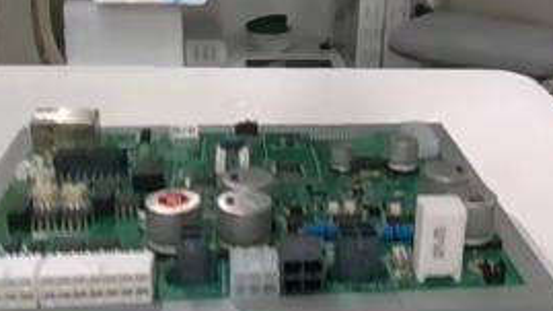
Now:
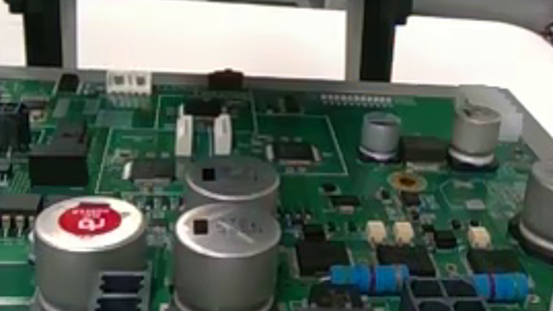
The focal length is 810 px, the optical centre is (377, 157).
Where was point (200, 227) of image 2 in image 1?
[230, 201]
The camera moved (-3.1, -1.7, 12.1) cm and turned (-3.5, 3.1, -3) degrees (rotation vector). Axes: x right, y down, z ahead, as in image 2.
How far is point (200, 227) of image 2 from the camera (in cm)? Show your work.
In image 1: (230, 201)
Lens distortion: small
With the camera's turn undone = (230, 201) rotated by (3.5, -3.1, 3) degrees = (184, 143)
Parallax in y = 143 − 227 = -84 px
Pixels from centre = 143 − 157 = -14 px
Depth = (focal length × move down − pixels from centre × move ahead) / parallax = (810 × (-1.7) − (-14) × 12.1) / (-84) = (-1377 − (-169.4)) / (-84) = -1207.6 / (-84) = 14.4 cm
